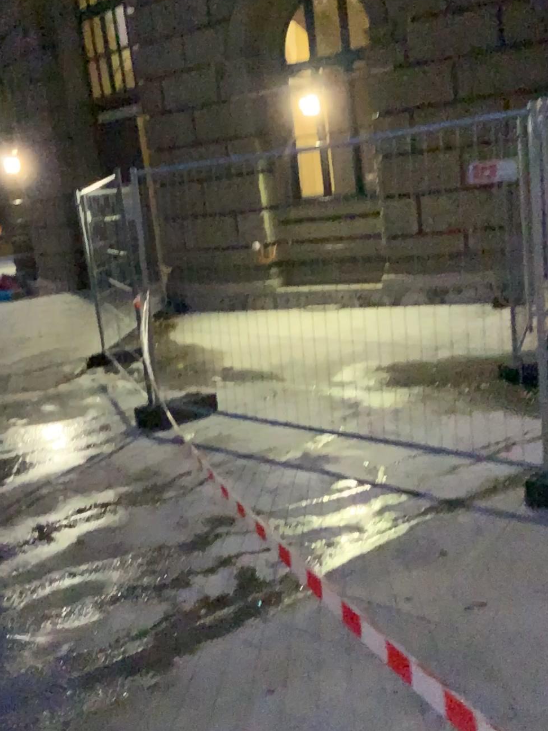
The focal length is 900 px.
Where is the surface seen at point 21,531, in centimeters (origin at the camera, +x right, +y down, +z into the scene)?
(-133, 87, 474)

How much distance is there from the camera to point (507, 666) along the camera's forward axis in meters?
3.01

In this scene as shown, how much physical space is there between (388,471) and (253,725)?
232cm

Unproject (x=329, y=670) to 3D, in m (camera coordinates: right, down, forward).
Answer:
(0.19, 1.06, 3.13)

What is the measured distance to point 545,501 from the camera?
4359 mm

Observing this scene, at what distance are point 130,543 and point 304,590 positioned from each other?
3.49ft

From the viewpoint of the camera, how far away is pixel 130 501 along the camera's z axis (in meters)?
5.00

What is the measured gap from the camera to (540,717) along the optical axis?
2.73 m

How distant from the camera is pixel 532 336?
178 inches

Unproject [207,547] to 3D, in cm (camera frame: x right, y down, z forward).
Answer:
(-32, 87, 431)

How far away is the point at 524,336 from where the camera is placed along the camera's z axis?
463 cm

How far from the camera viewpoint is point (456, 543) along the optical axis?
4.05 m

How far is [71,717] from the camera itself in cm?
300

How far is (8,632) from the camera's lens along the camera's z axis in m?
3.65
